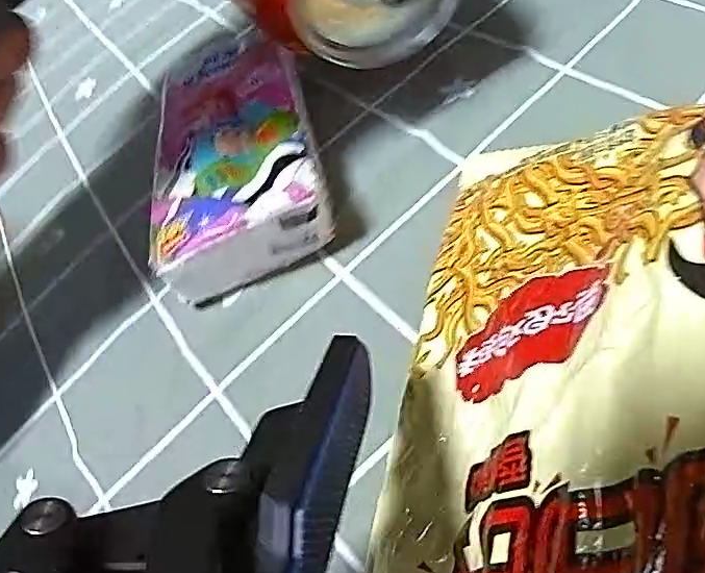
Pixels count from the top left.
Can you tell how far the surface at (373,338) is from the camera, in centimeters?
~16.5 centimeters

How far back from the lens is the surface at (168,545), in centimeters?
~7.6 centimeters

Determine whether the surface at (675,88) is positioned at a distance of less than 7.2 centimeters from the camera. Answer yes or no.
No

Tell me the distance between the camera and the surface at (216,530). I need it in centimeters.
~7.8 centimeters

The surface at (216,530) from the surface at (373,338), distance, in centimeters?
~9.2 centimeters

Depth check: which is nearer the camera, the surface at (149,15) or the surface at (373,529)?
The surface at (373,529)

